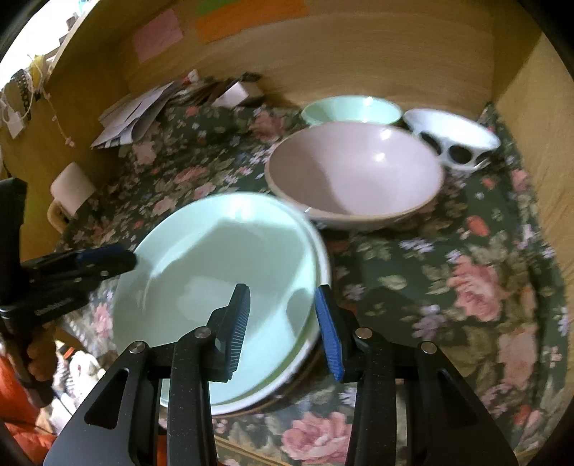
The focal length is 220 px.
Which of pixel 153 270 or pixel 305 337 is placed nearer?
pixel 305 337

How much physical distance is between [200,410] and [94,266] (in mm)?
159

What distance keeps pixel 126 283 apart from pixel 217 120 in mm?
273

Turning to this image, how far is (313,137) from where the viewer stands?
0.23m

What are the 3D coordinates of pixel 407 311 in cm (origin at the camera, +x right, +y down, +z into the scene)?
(8.7, 5.1, 12.8)

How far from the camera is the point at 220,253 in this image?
0.17 meters

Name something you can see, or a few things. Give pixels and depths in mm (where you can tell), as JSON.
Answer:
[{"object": "pink bowl", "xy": [355, 176], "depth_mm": 225}, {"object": "green bowl", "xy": [352, 109], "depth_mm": 314}, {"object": "white mug", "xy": [68, 194]}, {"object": "wooden-walled shelf", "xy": [359, 54], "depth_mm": 244}, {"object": "floral cloth", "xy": [466, 287], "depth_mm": 123}]

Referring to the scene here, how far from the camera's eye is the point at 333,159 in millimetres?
233

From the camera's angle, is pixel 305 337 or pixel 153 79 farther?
pixel 153 79

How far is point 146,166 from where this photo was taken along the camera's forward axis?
0.36m

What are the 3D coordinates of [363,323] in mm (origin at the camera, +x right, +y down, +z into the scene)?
(55, 58, 135)

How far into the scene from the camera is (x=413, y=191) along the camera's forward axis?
0.17m

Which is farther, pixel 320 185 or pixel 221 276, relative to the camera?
pixel 320 185

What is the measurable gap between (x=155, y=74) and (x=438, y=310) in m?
0.62

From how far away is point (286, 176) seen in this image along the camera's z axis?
19.8 centimetres

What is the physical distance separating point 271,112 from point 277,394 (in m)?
0.36

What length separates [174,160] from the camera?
36.6cm

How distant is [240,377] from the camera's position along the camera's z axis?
0.11 metres
